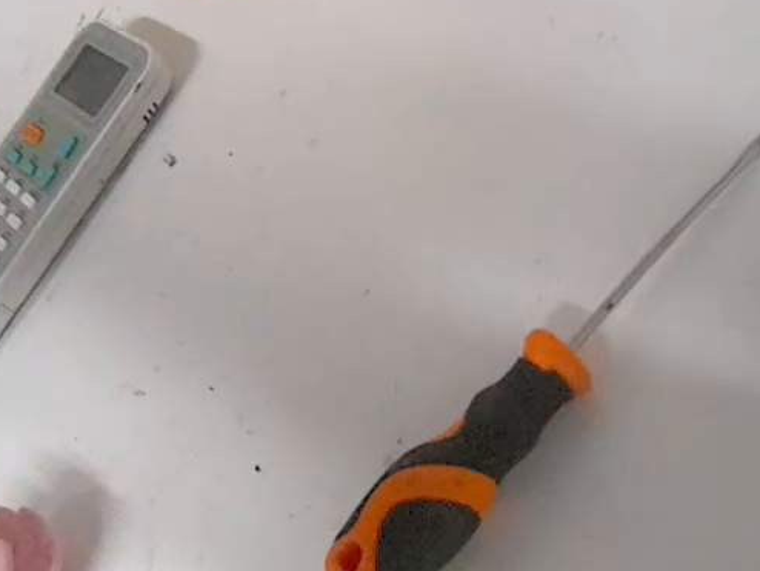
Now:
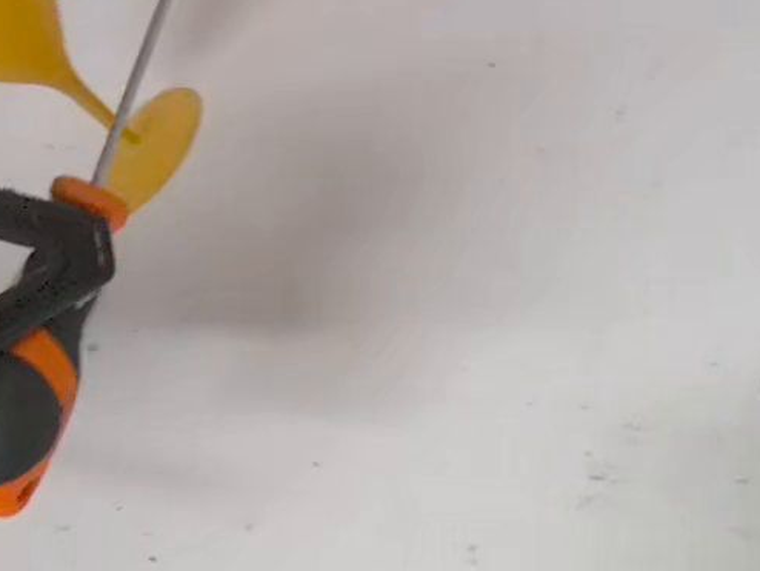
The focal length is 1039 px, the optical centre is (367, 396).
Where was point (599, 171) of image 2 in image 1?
out of view
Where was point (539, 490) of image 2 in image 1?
out of view
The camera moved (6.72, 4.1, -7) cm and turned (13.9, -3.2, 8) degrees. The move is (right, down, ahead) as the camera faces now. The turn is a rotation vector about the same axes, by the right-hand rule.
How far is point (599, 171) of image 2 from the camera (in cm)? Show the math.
Same point in image 1: out of view, so can't triangulate
Estimated depth ≈ 31.7 cm
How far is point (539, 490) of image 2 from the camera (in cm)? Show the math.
Same point in image 1: out of view, so can't triangulate
Estimated depth ≈ 27.5 cm
